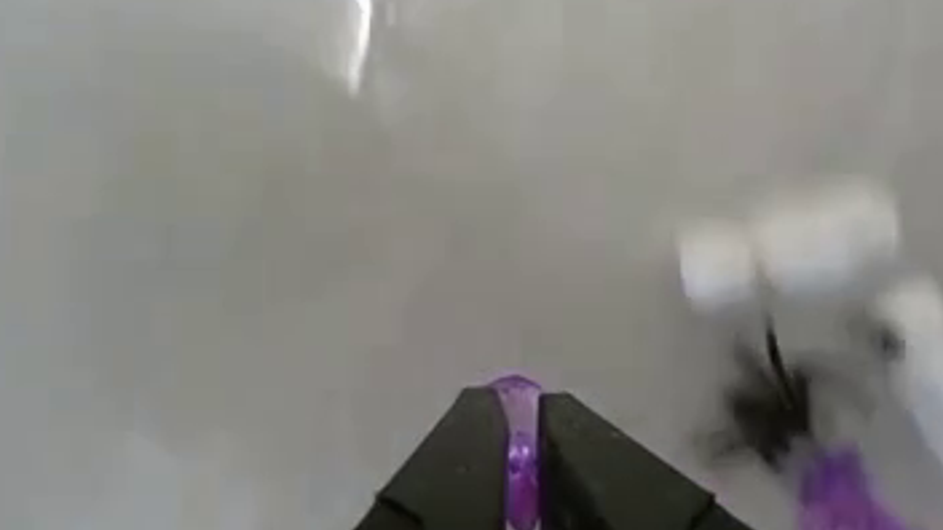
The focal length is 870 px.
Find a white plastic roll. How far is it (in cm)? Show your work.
Pixel: (716, 258)
Opposite edges: (711, 222), (723, 307)
Apparent size = √((723 - 711)² + (307 - 222)²) = 86 px
Actual size ≈ 1.4 cm
Depth = focal length · actual size / apparent size = 870 · 1.4 / 86 = 14.2 cm
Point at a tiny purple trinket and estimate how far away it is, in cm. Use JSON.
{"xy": [847, 523], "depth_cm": 16.5}
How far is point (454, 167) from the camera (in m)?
0.133
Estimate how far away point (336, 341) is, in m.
0.133
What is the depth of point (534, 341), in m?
0.141
